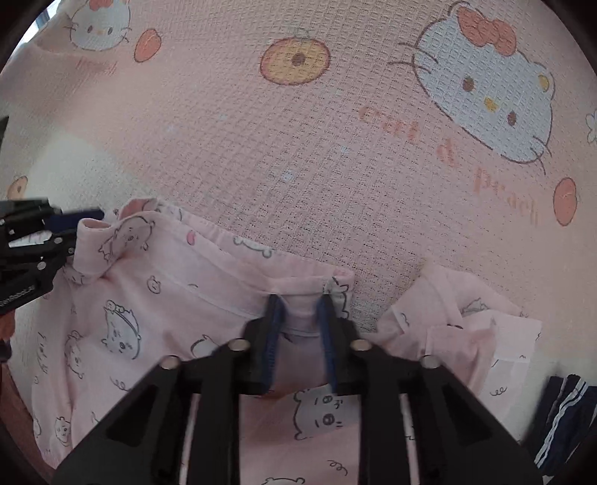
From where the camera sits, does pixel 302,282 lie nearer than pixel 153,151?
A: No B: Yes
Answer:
B: Yes
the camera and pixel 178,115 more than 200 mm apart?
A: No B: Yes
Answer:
A: No
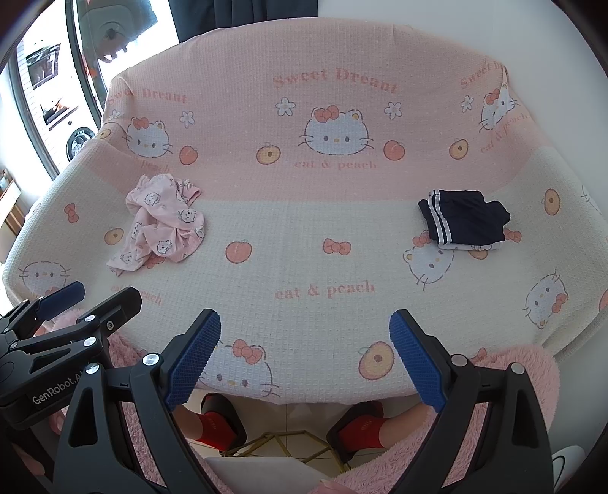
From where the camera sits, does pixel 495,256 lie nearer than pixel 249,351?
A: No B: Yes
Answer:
A: No
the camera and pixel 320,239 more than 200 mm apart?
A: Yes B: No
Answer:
A: Yes
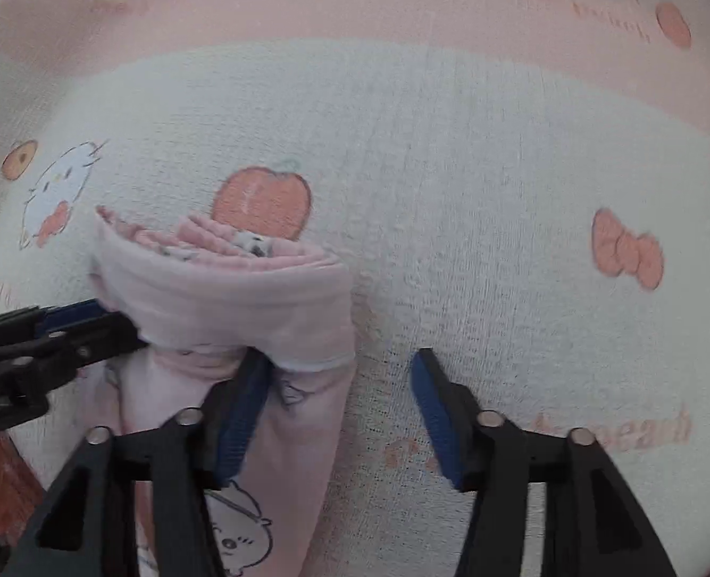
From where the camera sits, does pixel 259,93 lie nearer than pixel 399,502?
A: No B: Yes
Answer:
A: No
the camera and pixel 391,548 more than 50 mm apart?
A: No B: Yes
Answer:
B: Yes
